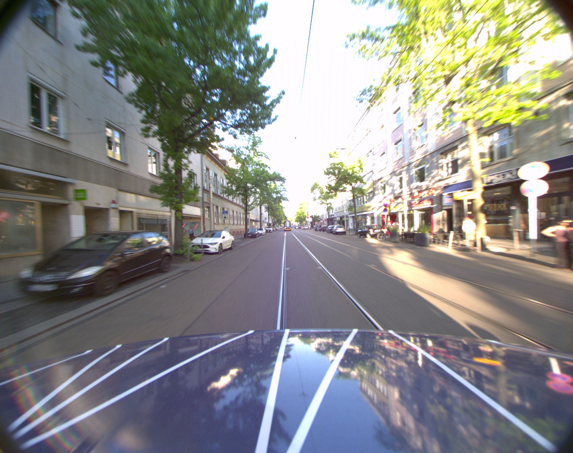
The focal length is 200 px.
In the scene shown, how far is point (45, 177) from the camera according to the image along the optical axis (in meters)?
8.09

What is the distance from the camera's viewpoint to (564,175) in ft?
32.0

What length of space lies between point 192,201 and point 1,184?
7.85 meters

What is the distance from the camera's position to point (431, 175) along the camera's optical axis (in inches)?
726

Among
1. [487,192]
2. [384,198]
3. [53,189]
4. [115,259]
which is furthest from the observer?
[384,198]

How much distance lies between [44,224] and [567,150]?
24.2 metres

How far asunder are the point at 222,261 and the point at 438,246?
13416mm

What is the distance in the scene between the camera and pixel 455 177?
625 inches

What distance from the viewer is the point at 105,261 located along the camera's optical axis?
5.21m

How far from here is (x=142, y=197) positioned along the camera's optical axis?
13.5 meters

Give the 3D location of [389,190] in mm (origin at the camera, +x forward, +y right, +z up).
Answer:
(26016, 13174, 4916)

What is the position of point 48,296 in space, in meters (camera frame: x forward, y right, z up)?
(4.30, -5.12, -1.45)

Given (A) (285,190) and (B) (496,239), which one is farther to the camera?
(A) (285,190)

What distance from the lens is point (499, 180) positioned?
460 inches

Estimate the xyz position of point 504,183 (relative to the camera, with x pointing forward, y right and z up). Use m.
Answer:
(11.40, 12.29, 2.56)

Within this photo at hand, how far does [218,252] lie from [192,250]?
2.21 metres

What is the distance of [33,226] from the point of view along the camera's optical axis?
760 centimetres

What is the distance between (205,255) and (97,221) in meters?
5.82

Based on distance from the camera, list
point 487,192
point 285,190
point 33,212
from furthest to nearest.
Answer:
point 285,190 → point 487,192 → point 33,212

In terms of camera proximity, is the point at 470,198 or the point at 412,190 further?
the point at 412,190

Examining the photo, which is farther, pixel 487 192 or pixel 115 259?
pixel 487 192

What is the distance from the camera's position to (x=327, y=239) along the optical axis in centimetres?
2185

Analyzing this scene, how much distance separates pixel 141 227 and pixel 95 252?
12093mm
